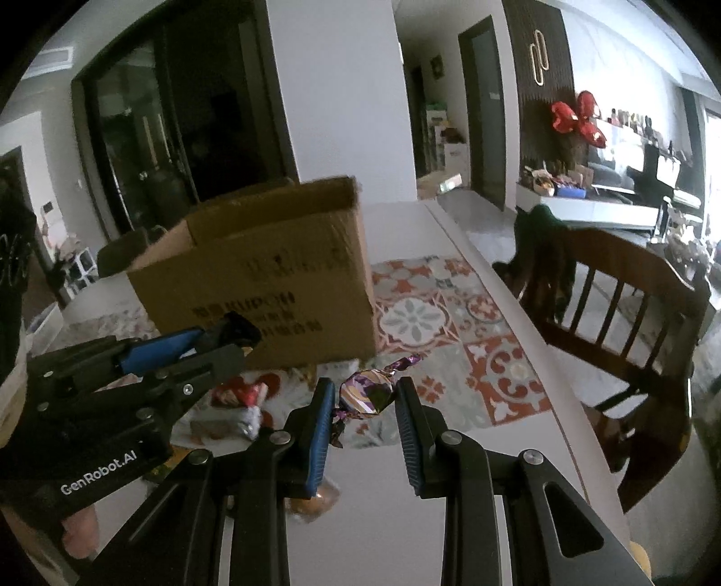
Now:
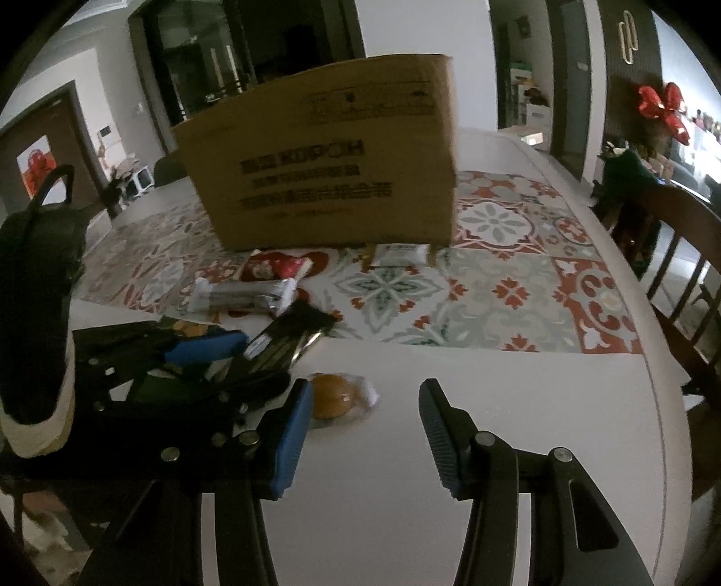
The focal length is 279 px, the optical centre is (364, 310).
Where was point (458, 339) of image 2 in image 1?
[392, 438]
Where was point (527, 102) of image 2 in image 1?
[444, 142]
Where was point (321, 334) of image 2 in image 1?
hidden
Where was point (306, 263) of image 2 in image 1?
[263, 389]
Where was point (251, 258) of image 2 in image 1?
[217, 387]
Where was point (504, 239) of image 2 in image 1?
[422, 336]
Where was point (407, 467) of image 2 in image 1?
[372, 532]
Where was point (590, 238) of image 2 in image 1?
[501, 310]
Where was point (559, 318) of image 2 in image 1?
[472, 401]
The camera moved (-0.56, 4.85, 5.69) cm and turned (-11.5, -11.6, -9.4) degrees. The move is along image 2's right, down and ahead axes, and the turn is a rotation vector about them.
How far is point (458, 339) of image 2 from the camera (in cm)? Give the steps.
Same point in image 1: (392, 438)
Lens distortion: too large to triangulate
Depth ~ 15.9 cm
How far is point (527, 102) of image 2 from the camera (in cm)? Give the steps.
Same point in image 1: (444, 142)
Lens distortion: too large to triangulate
Depth ~ 217.7 cm
